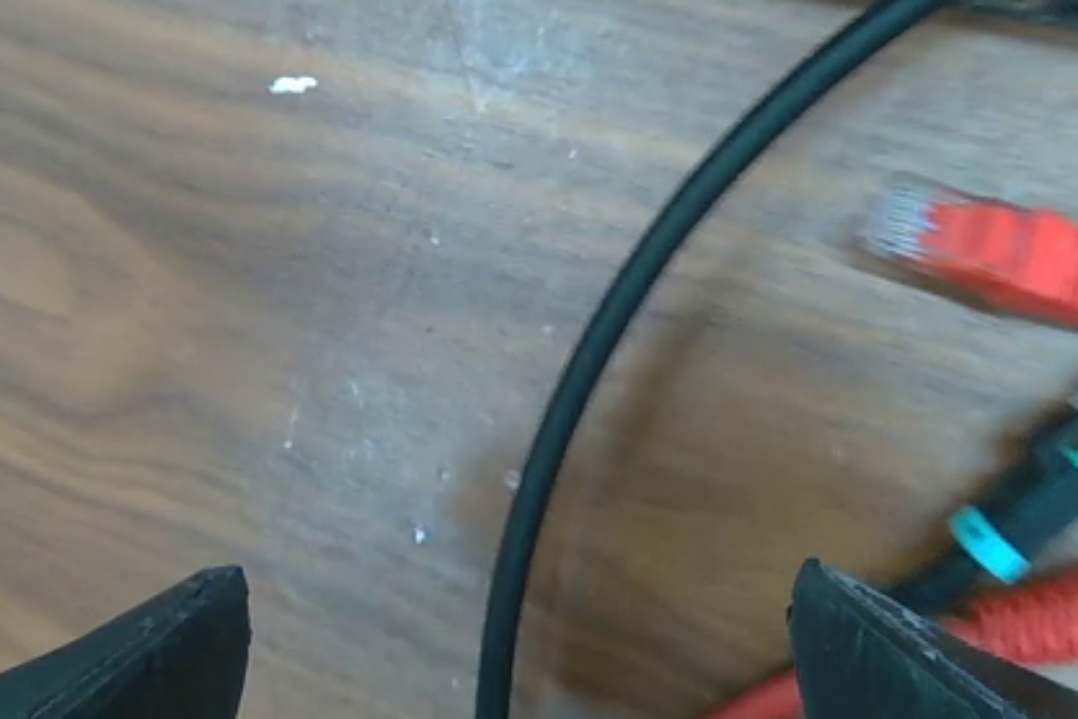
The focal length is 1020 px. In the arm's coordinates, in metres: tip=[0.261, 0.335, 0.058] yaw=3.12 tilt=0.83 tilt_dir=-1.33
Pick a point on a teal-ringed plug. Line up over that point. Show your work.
Teal-ringed plug: pixel (1048, 477)
Where the gripper would land: (578, 544)
Gap right in the picture ~ 0.077 m
Gap up in the picture ~ 0.016 m
Picture right, in the arm's axes = (cos(yaw), sin(yaw)) = (cos(3.12), sin(3.12)) = (-1.000, 0.022)
Picture up, in the arm's axes = (-sin(yaw), cos(yaw)) = (-0.022, -1.000)
Move = gap right * picture right + gap up * picture up = 0.077 * (-1.000, 0.022) + 0.016 * (-0.022, -1.000) = (-0.077, -0.014) m
New position = tip + move = (0.261, 0.335) + (-0.077, -0.014) = (0.184, 0.321) m
Length of the move = sqrt((-0.077)**2 + (-0.014)**2) = 0.078 m
Lined up to begin with (within 0.02 m)? 0.078 >= 0.02, so no
